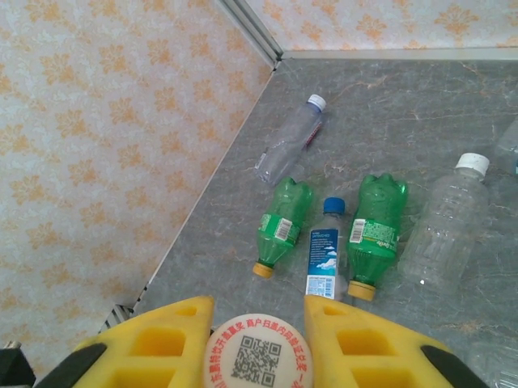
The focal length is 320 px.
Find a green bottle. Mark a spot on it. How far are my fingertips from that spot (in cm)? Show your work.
Where the fingertips would meet: pixel (263, 310), depth ≈ 9.3 cm
Green bottle: pixel (375, 230), depth ≈ 38.1 cm
Ahead = object depth - fingertip depth = 38.1 - 9.3 = 28.8 cm
Right of the fingertips ≈ 13.6 cm
Down from the fingertips ≈ 1.2 cm
Total distance = √(ahead² + right² + down²) = √(28.8² + 13.6² + 1.2²) = 31.9 cm
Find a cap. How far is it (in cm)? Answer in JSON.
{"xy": [477, 162], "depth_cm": 35.8}
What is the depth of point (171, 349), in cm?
7.2
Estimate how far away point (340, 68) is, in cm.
61.8
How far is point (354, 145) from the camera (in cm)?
52.2
